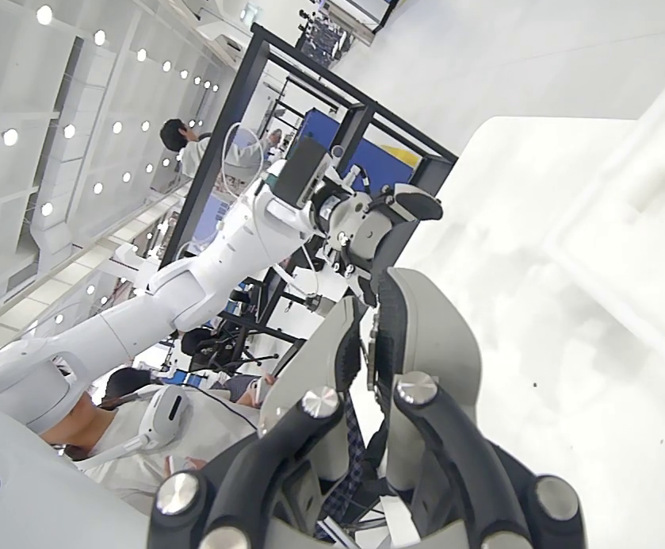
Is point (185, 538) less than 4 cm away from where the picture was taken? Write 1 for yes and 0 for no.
0
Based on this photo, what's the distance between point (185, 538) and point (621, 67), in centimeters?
It's about 178.7 cm.
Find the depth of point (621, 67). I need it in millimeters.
Approximately 1254 mm.
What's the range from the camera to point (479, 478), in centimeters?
Roughly 6.3 cm.
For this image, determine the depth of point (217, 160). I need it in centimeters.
It's 108.0 cm away.
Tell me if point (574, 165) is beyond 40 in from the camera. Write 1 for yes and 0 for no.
0
